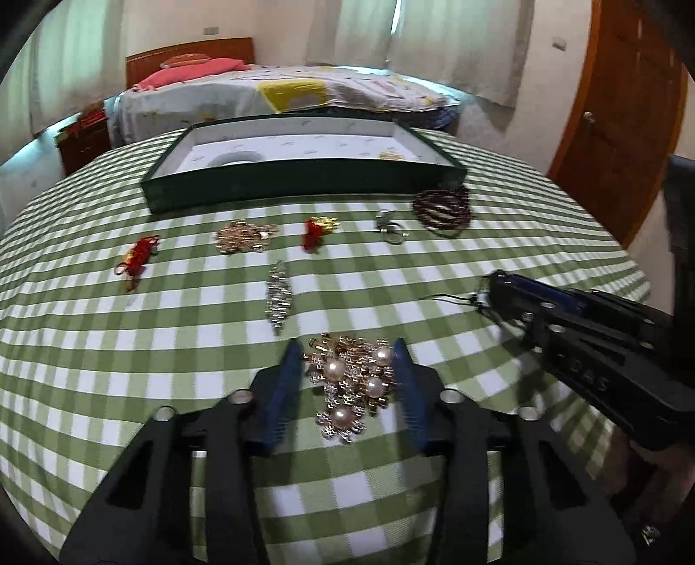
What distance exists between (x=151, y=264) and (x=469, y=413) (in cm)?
20.3

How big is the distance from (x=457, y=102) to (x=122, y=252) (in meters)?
1.790

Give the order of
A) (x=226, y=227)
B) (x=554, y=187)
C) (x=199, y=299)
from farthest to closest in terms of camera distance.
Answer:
(x=554, y=187)
(x=226, y=227)
(x=199, y=299)

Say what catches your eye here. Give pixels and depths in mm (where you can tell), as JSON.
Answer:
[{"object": "green tray", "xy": [303, 182], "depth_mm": 220}, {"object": "ring", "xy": [391, 225]}, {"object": "pearl brooch", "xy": [352, 387], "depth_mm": 113}, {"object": "silver leaf pin", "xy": [278, 299], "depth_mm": 144}]

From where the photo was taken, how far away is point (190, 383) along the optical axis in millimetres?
106

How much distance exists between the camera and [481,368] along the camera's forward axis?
0.130 m

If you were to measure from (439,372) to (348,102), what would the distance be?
2.663ft

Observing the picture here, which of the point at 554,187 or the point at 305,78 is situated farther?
the point at 305,78

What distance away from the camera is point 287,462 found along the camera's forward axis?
0.089 metres

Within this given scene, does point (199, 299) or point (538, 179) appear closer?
point (199, 299)

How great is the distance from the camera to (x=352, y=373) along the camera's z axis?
117 millimetres

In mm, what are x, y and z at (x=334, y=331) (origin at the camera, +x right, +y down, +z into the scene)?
(-7, 27, 138)

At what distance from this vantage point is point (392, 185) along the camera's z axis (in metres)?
0.246

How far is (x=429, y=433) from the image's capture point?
0.215 ft

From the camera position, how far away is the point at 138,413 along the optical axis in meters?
0.087

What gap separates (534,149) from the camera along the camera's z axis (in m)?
1.207

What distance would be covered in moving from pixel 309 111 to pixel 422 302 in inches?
25.50

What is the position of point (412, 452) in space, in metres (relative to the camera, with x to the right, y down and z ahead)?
(0.028, 0.075, 0.097)
